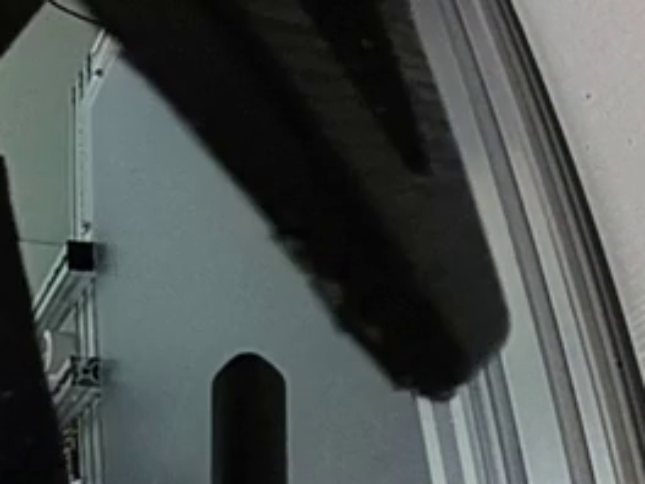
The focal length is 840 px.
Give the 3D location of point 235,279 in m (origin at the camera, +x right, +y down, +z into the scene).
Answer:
(-0.053, 0.023, 0.511)

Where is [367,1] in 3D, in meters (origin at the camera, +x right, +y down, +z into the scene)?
(0.004, -0.020, 0.069)

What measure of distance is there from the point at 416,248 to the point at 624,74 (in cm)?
25.7

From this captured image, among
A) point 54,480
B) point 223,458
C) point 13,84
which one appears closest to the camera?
point 54,480

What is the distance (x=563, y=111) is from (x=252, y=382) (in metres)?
0.218

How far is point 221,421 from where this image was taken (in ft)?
0.416

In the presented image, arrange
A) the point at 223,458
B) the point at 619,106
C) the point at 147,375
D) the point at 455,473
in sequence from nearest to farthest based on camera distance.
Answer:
the point at 223,458 < the point at 619,106 < the point at 455,473 < the point at 147,375

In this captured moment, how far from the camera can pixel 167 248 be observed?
0.614 metres

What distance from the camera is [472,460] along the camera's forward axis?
305 millimetres

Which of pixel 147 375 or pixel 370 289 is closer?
pixel 370 289

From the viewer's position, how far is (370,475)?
0.364m

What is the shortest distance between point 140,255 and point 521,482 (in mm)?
445

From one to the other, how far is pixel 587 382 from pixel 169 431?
371mm

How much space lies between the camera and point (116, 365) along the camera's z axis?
2.251 ft

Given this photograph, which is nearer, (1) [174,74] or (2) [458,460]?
(1) [174,74]

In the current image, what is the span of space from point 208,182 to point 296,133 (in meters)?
0.524

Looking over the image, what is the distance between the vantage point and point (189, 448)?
537 millimetres

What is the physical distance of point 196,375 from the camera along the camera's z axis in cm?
54.3

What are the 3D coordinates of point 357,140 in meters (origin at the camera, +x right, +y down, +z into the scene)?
(0.002, -0.007, 0.055)

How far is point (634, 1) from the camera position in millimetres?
283

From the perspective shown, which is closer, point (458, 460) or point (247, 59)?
point (247, 59)

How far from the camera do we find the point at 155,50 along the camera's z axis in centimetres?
4.9

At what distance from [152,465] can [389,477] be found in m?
0.290
